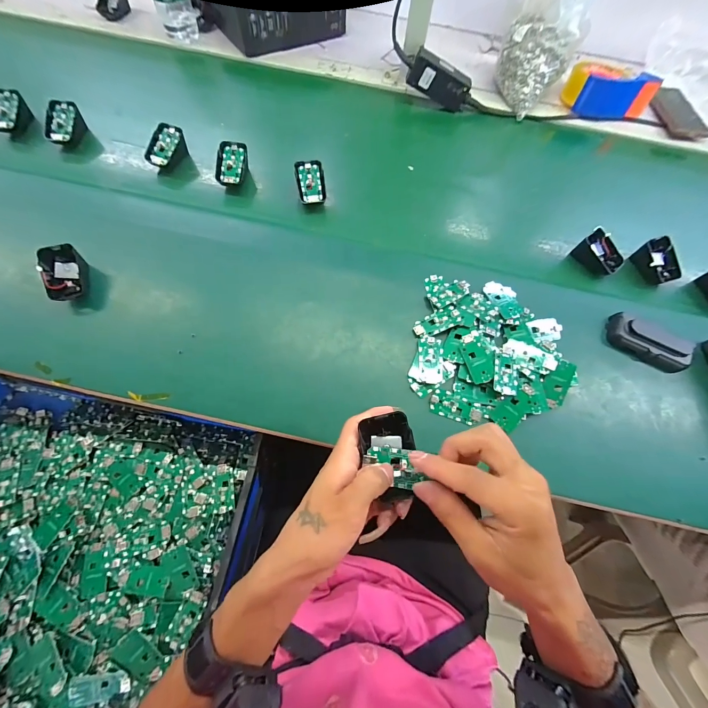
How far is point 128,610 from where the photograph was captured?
410 mm

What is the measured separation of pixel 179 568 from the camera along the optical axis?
0.420m

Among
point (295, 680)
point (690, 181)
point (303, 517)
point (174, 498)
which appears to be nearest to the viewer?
point (303, 517)

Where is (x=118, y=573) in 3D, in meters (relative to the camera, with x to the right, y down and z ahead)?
(-0.306, 0.285, 0.422)

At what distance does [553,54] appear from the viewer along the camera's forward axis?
60.4 cm

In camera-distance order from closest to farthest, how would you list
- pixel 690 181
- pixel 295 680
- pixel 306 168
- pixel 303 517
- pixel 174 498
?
pixel 303 517 → pixel 295 680 → pixel 174 498 → pixel 306 168 → pixel 690 181

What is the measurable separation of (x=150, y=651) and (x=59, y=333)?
1.352ft

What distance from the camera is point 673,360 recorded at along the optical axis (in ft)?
1.437

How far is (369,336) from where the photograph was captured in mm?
446

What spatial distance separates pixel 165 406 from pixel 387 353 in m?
0.284

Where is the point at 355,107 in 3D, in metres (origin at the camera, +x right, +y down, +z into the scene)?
(0.004, -0.579, 0.765)

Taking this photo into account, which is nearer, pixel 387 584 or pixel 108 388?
pixel 108 388

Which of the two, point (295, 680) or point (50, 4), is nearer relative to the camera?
point (295, 680)

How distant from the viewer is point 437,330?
44.0 centimetres

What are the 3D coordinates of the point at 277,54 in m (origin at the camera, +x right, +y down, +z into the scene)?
(-0.160, -0.626, 0.679)

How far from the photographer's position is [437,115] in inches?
26.66

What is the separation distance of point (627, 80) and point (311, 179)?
0.644 meters

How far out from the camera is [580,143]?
0.710 m

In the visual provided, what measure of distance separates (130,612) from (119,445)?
211 mm

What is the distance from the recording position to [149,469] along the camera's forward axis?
460 mm

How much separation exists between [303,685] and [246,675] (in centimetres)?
10.3

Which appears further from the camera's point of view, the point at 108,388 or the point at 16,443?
the point at 16,443

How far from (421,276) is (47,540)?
0.619m
